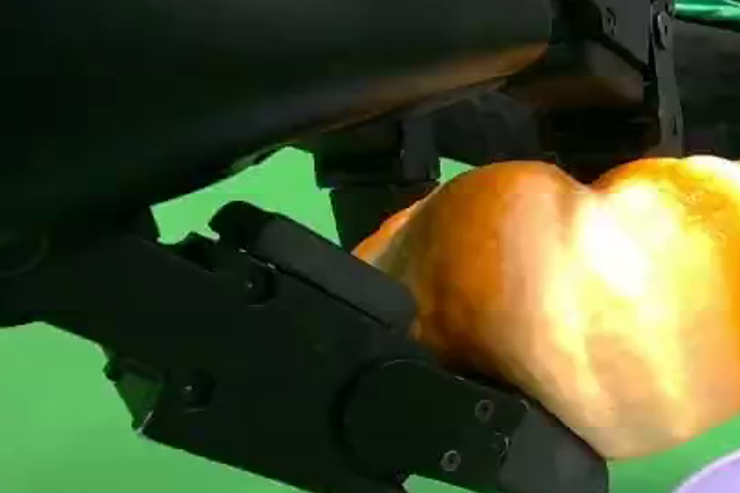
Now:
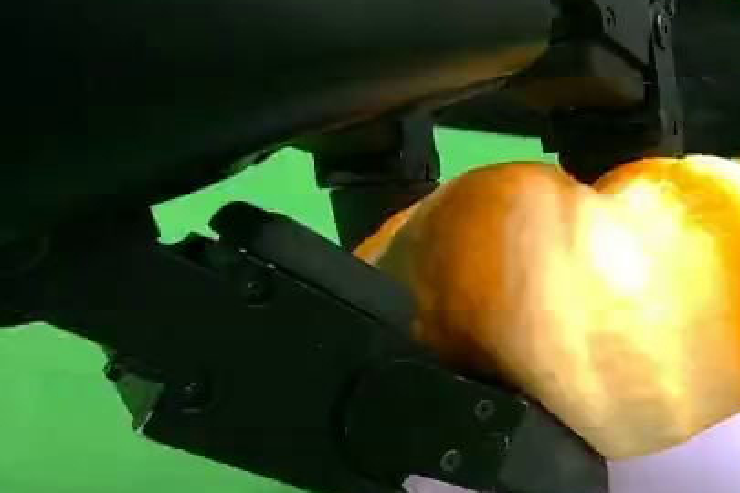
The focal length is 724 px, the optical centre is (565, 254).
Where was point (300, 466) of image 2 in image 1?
on the gripper
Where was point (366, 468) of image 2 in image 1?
on the gripper
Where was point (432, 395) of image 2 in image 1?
on the gripper
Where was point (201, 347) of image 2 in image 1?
on the gripper
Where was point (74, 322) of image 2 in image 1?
on the gripper
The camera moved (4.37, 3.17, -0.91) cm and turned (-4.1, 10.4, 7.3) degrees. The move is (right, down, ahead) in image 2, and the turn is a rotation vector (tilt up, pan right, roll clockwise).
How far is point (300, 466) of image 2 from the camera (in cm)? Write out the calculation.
Same point in image 1: it moves with the camera, so can't triangulate
Depth ≈ 8.6 cm
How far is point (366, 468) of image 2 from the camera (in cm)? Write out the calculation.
Same point in image 1: it moves with the camera, so can't triangulate
Depth ≈ 9.1 cm
